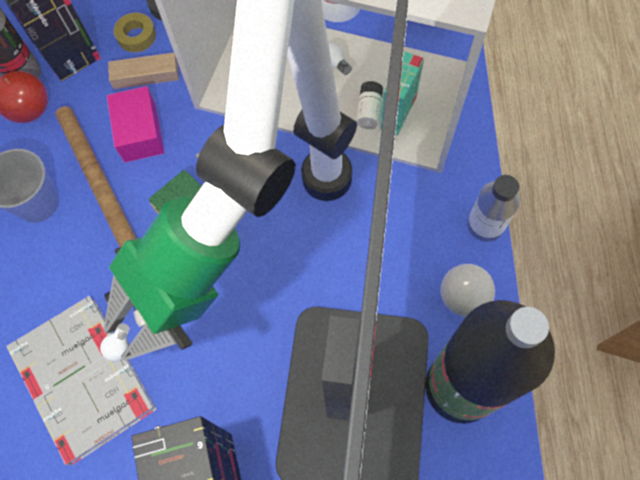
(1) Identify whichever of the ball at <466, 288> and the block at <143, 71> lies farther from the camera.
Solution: the block
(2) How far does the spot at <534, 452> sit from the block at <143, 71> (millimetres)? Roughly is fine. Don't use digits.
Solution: seven hundred forty-nine millimetres
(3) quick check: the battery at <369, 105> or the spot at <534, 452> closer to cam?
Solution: the spot at <534, 452>
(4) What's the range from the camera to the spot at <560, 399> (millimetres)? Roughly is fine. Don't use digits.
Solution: one thousand six hundred thirty millimetres
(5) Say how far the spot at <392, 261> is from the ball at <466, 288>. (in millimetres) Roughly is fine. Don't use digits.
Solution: one hundred twenty millimetres
